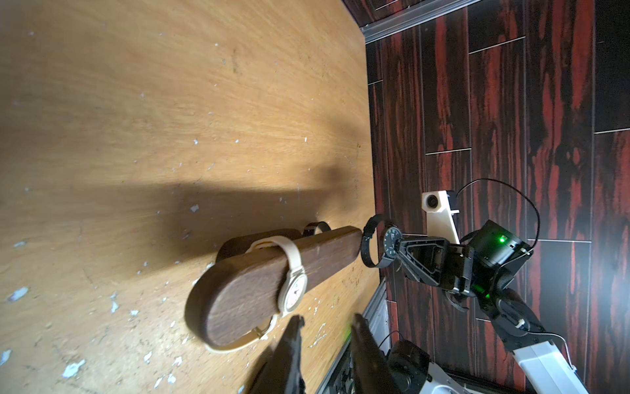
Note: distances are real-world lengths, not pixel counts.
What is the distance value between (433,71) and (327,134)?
1.331 feet

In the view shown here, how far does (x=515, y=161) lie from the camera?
0.549m

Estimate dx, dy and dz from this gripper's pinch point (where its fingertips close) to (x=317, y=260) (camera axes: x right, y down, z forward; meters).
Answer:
(-0.005, 0.007, 0.128)

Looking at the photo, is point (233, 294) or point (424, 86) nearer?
point (233, 294)

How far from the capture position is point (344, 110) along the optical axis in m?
0.506

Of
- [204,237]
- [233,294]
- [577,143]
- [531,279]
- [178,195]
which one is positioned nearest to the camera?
[233,294]

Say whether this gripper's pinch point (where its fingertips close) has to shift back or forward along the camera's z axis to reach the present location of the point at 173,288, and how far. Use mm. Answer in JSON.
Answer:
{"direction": "forward", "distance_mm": 90}

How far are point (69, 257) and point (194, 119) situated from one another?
0.426ft

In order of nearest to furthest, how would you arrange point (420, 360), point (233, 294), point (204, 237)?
point (233, 294) → point (204, 237) → point (420, 360)

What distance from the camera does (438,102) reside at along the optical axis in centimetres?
61.2

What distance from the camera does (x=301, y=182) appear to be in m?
0.351

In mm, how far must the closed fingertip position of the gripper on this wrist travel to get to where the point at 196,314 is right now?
78

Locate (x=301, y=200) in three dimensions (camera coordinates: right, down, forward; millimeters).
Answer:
(-33, 2, 350)

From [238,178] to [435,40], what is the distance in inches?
25.96

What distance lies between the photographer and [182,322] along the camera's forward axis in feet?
0.625

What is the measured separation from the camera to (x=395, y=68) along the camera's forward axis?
65.5 cm

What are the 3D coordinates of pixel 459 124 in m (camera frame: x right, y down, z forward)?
(0.368, -0.190, 0.595)

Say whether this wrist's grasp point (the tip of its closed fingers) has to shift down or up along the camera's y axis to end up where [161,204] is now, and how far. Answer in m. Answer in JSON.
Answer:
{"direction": "up", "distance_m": 0.047}

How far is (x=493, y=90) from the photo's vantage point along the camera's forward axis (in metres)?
0.554

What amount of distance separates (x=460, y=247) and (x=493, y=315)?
0.375 feet

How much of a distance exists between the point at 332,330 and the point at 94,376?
0.354 m

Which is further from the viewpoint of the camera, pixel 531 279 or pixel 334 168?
pixel 531 279

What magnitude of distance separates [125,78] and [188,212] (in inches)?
4.09

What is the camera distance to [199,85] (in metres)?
0.209

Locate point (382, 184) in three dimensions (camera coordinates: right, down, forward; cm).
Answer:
(19.2, -4.5, 70.9)

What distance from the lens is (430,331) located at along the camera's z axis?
2.267 ft
